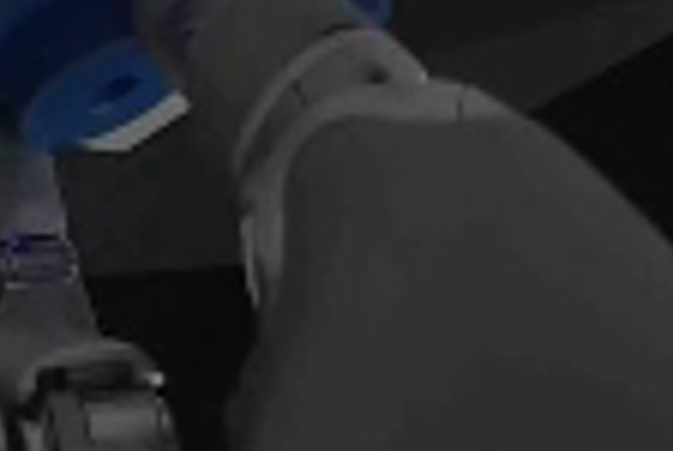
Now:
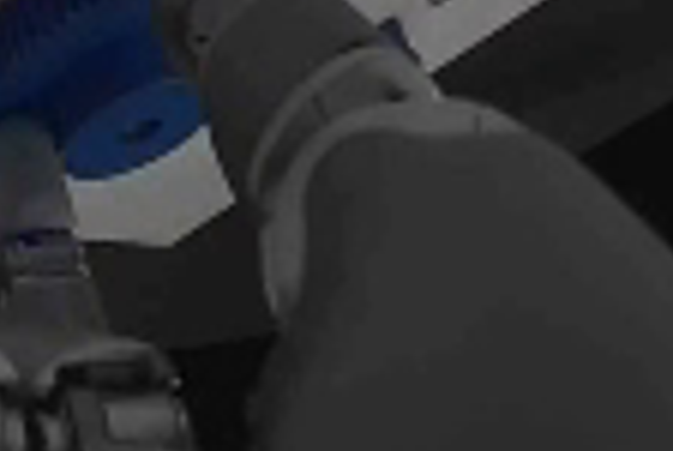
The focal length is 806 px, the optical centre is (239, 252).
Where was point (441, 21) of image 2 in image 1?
out of view
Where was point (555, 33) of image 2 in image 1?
out of view
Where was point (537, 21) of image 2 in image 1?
out of view
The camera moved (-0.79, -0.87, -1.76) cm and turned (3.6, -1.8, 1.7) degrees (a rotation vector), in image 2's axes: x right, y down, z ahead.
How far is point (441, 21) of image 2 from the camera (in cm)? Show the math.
Match in image 1: out of view, so can't triangulate
Depth ≈ 24.2 cm
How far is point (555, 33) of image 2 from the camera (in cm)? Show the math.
Match in image 1: out of view, so can't triangulate
Depth ≈ 30.7 cm
